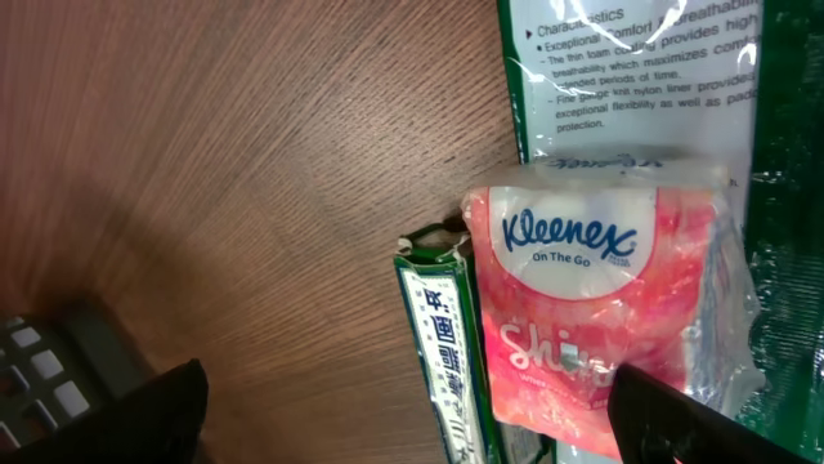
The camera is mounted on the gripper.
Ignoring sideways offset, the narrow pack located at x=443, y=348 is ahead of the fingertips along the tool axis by 0.038 meters.
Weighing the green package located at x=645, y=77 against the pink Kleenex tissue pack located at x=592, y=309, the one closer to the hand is the pink Kleenex tissue pack.
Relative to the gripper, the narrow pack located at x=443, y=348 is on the right.
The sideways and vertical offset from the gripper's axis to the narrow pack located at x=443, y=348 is 0.012 meters to the right and 0.021 meters down.
